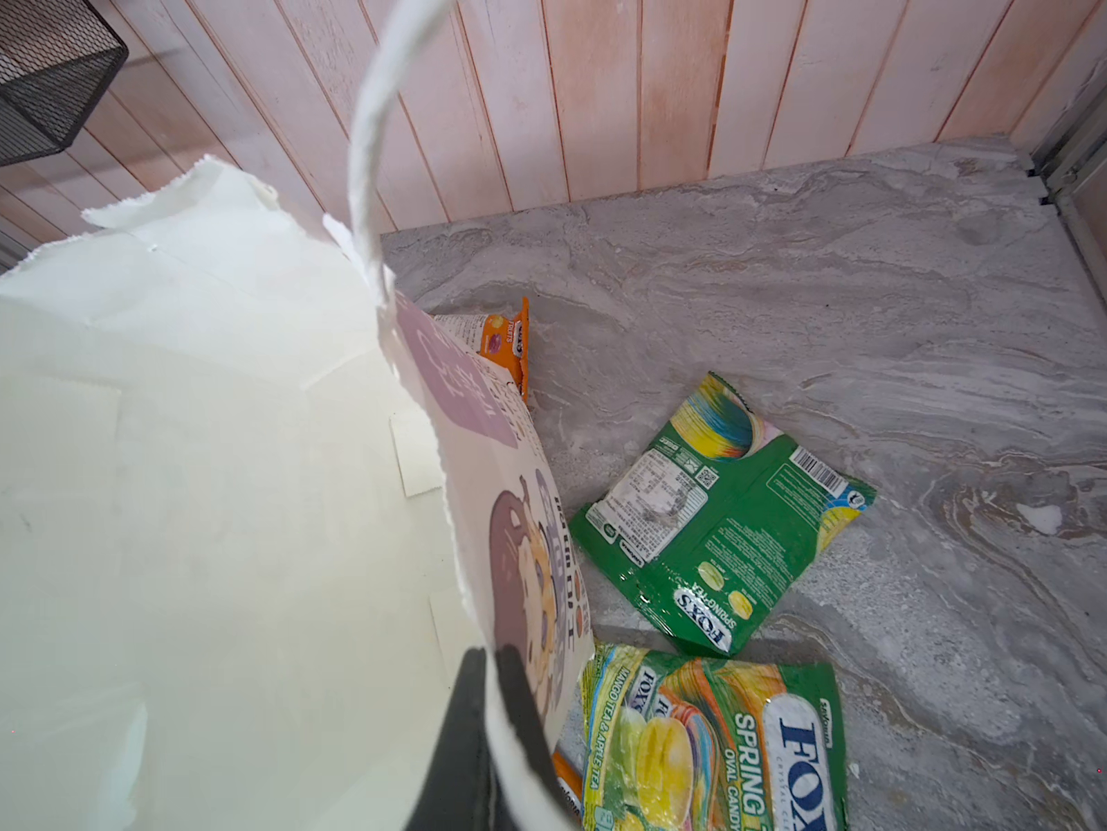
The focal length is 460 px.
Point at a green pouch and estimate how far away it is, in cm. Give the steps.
Pixel: (726, 509)
Edges: (635, 606), (789, 436)
Size in the image = √((789 − 635)² + (606 − 436)²) = 229 px
Real size ≈ 16.0 cm
Distance from the camera = focal length × real size ÷ size in the image = 460 × 16.0 ÷ 229 = 32.1 cm
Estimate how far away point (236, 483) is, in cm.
23.5
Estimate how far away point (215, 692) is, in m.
0.20
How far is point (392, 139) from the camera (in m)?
0.48
